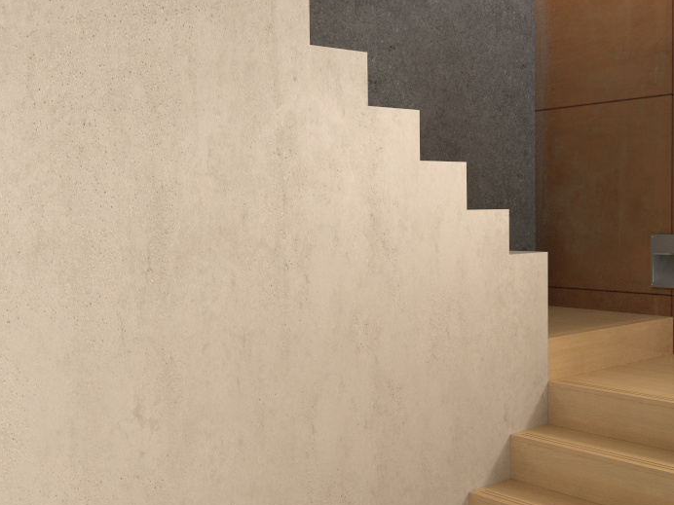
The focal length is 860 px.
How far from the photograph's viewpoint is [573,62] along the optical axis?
4.65 metres

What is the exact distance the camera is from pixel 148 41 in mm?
2393

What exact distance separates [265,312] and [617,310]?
2474 millimetres

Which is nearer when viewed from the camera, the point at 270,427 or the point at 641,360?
the point at 270,427

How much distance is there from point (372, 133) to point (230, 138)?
585 mm

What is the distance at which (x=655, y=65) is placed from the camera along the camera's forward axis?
4.31m

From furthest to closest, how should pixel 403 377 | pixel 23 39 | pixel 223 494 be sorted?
pixel 403 377 > pixel 223 494 > pixel 23 39

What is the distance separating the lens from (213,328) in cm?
256

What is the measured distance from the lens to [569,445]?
334 cm

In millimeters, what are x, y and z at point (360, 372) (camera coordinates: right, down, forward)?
(80, 409, 2955)

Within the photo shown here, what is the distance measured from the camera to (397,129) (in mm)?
3039

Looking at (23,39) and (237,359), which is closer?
(23,39)

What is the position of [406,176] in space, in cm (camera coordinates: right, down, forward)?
(25, -27, 307)

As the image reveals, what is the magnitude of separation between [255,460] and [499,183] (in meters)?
2.49

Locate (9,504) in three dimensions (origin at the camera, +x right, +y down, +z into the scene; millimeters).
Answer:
(-839, 646, 2169)

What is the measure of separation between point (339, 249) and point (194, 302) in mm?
581

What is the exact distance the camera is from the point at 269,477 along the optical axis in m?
2.71

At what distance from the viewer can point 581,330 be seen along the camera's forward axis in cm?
387

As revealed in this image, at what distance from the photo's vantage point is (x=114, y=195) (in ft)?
7.67

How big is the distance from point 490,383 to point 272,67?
60.4 inches

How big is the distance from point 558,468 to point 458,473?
0.38m

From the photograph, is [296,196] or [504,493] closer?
[296,196]

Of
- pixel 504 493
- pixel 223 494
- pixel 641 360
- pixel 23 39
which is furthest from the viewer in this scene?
pixel 641 360
